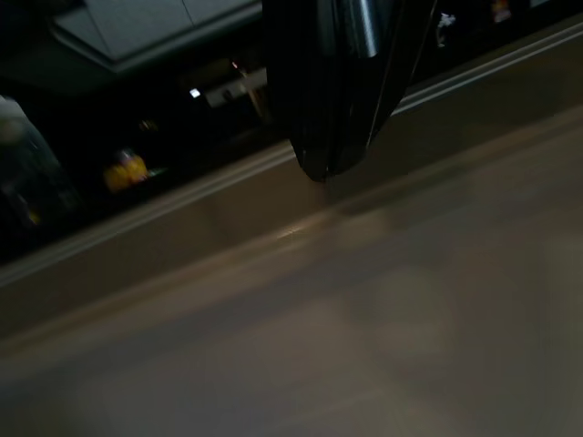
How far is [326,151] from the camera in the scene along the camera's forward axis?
8.8 cm

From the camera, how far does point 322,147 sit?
0.285ft

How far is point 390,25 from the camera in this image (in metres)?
0.06

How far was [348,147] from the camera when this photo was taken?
0.09m
